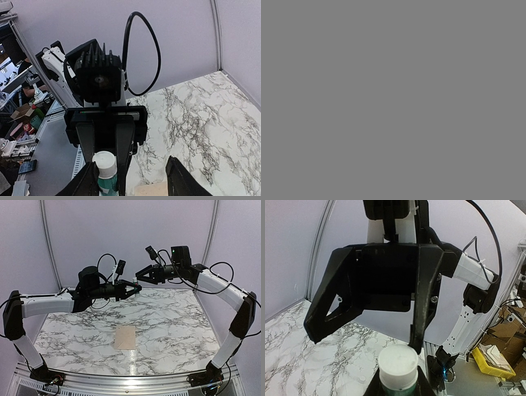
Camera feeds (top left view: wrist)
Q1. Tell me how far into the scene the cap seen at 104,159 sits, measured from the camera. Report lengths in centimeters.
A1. 9.9 cm

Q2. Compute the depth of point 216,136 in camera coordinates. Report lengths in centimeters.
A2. 42.3 cm

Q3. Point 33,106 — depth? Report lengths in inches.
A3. 89.2 in

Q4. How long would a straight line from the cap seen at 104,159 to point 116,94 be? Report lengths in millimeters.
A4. 57 mm

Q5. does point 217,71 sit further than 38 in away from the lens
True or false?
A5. false

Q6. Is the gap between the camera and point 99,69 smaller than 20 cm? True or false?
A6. true

